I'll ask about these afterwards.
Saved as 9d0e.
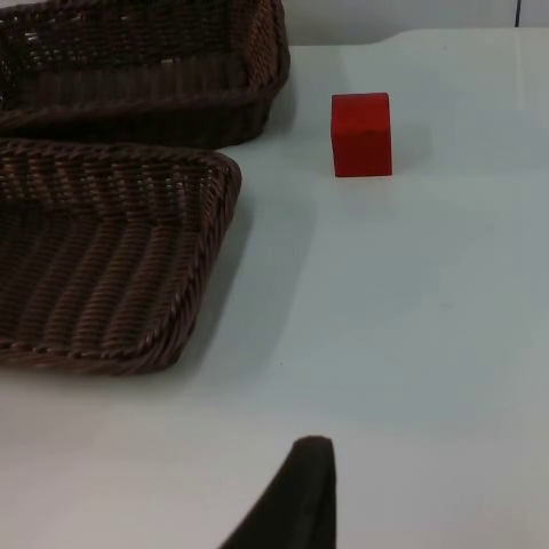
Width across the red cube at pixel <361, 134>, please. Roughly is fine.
5 centimeters
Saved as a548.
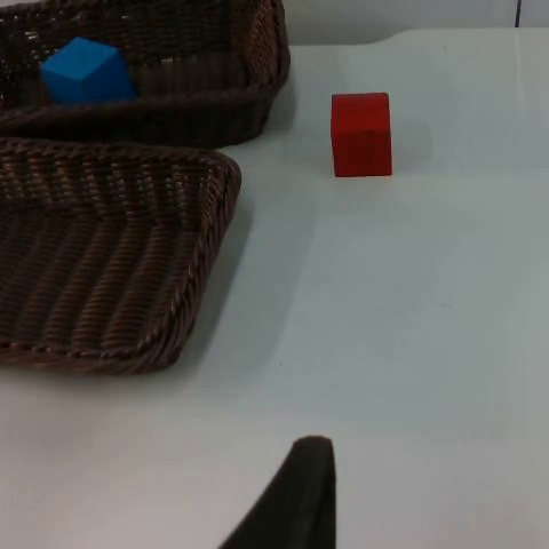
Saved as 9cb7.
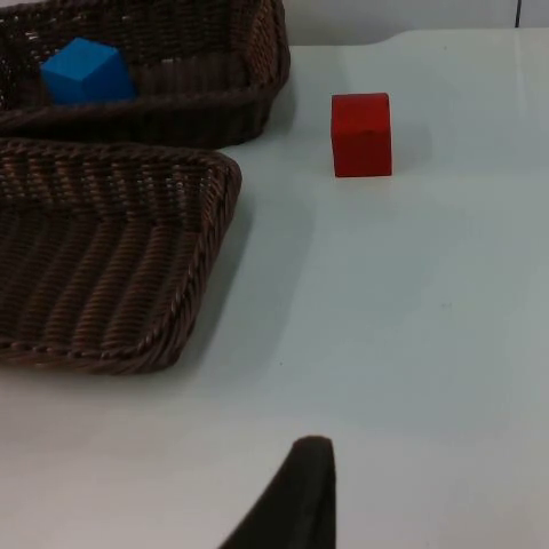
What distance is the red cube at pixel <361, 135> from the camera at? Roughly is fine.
56 centimeters
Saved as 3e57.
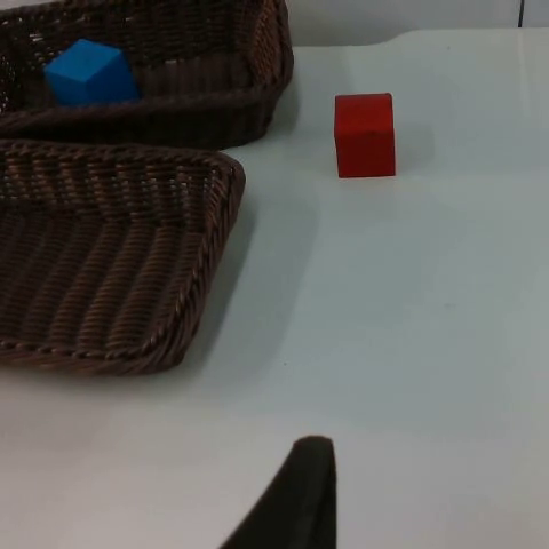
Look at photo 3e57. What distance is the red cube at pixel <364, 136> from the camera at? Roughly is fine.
56 centimeters
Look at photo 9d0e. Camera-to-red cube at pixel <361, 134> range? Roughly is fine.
56 centimeters
